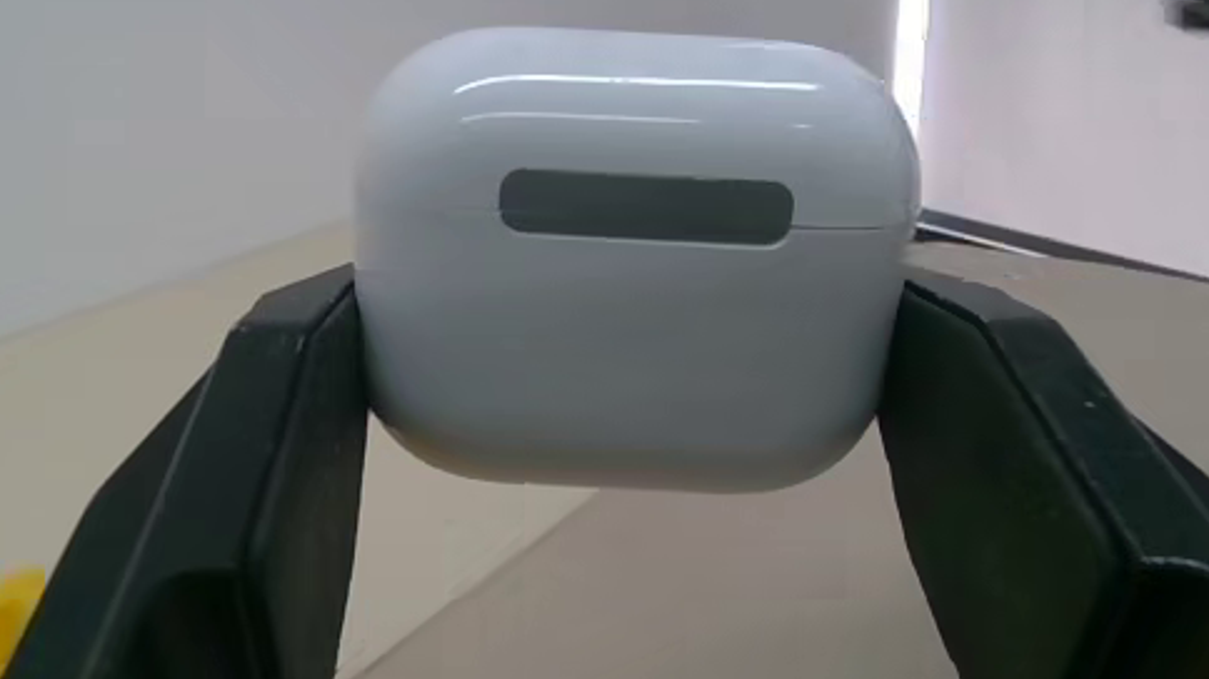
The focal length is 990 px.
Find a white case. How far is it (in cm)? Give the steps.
Location: (633, 238)
Opposite edges: (357, 246), (901, 273)
Apparent size = √((901 - 357)² + (273 - 246)²) = 545 px
True size ≈ 4.7 cm
Distance = focal length · true size / apparent size = 990 · 4.7 / 545 = 8.5 cm
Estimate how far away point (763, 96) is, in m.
0.083
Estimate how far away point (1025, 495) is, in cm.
6.7
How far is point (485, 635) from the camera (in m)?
0.334
